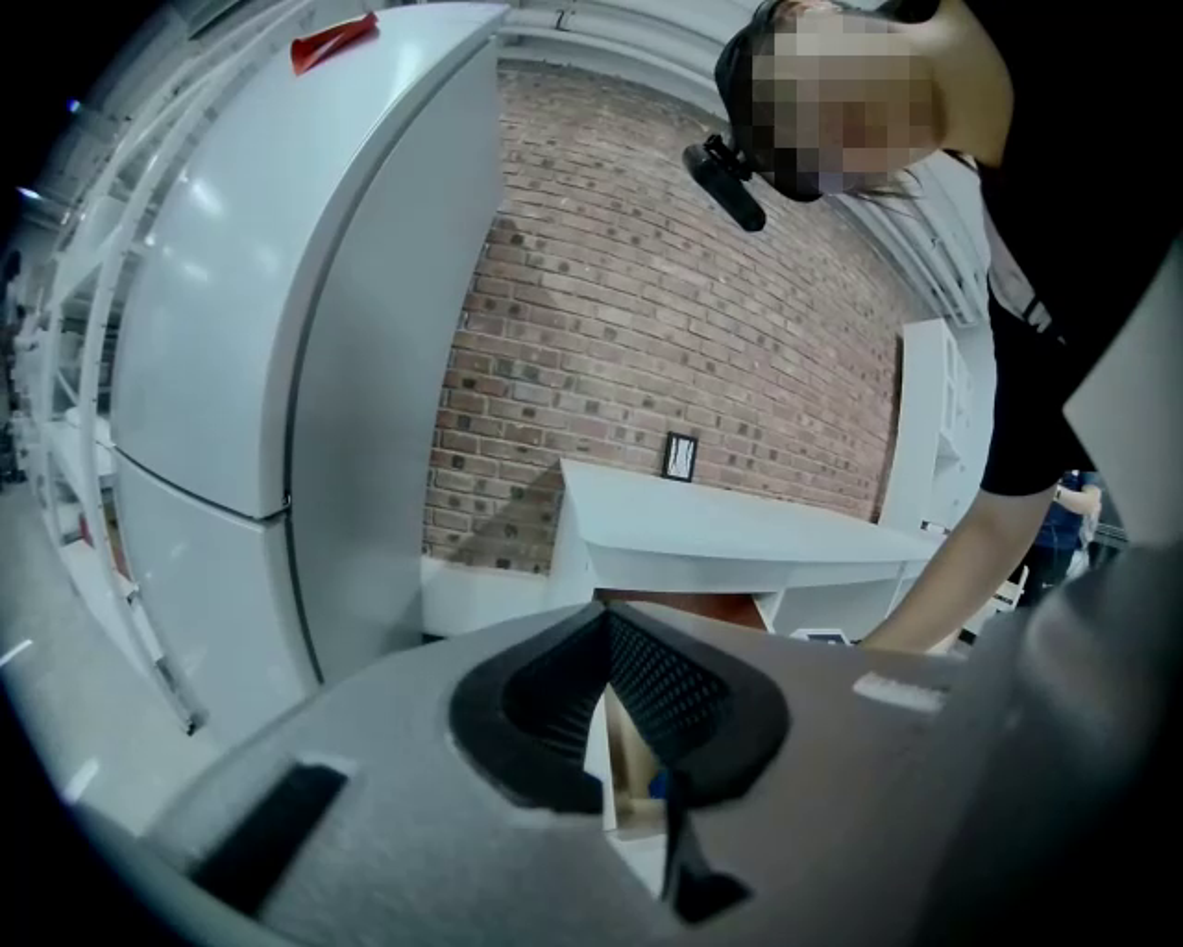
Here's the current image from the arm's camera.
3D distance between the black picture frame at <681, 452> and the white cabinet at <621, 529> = 65 centimetres
